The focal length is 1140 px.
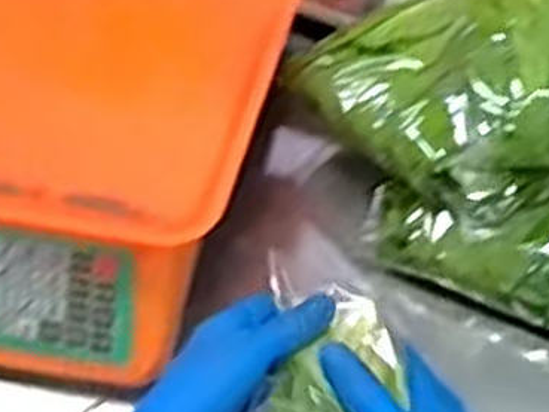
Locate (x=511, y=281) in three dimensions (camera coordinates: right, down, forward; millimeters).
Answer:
(149, 48, 709)

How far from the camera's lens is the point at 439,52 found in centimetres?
74.0

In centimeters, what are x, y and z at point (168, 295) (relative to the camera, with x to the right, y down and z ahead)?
(-6.4, 5.5, 72.9)

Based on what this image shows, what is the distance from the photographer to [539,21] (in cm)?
67.1

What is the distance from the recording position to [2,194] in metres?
0.703

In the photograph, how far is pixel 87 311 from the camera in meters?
0.737

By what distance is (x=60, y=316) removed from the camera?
74.2 cm

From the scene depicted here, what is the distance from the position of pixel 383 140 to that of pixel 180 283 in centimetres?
15.6

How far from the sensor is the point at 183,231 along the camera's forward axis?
26.36 inches

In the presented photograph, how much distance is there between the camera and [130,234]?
68.0cm

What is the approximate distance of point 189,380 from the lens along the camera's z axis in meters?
0.570

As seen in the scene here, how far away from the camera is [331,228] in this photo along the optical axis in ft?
2.633

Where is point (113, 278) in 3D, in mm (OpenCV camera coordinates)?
(-98, 45, 730)
